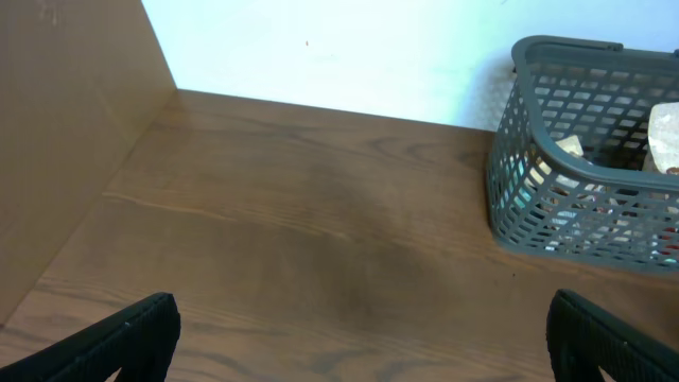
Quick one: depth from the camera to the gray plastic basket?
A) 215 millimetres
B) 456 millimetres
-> B
